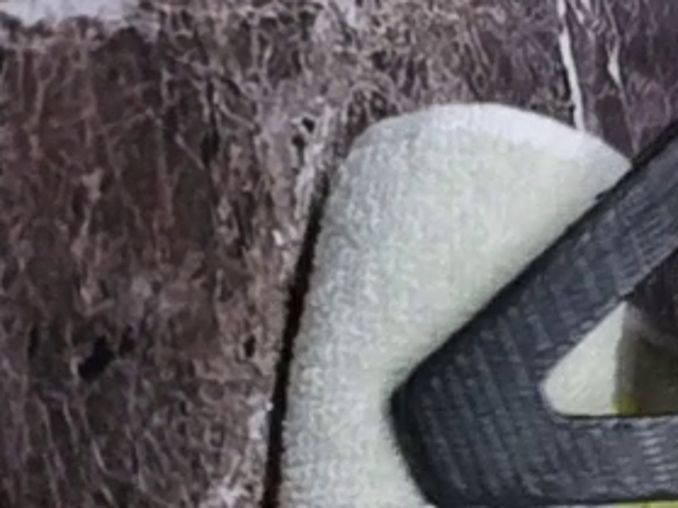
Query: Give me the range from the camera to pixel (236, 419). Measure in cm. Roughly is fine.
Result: 10 cm
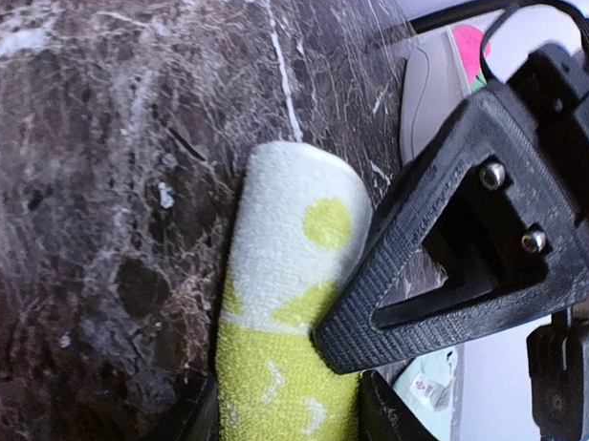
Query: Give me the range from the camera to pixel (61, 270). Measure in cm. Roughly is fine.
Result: 7 cm
